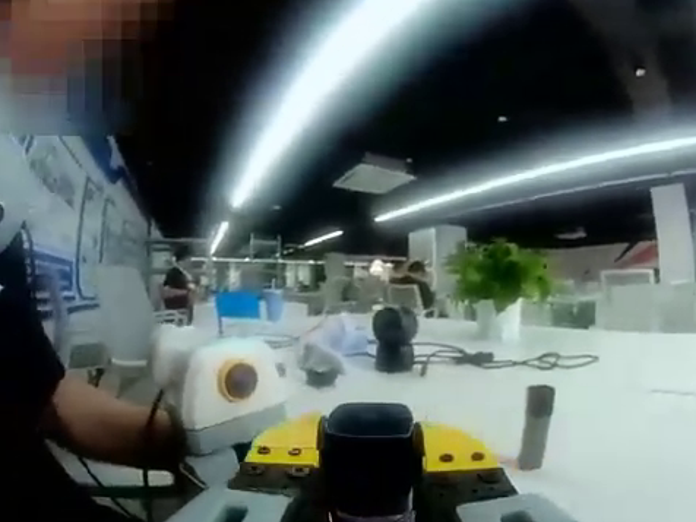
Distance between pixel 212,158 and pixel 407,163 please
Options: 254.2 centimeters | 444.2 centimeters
254.2 centimeters
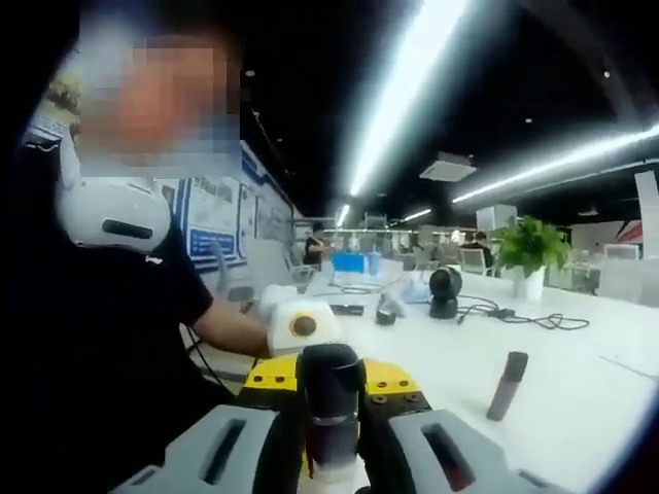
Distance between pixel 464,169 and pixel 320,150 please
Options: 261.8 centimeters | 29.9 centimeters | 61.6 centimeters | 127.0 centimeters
261.8 centimeters
